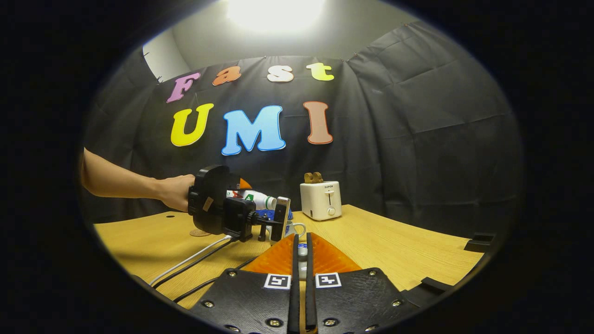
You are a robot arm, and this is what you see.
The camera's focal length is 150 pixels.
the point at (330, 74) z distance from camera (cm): 90.7
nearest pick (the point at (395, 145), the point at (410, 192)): point at (410, 192)
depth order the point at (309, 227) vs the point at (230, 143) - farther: point at (230, 143)
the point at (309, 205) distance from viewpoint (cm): 58.8
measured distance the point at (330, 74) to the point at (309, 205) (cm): 108.3
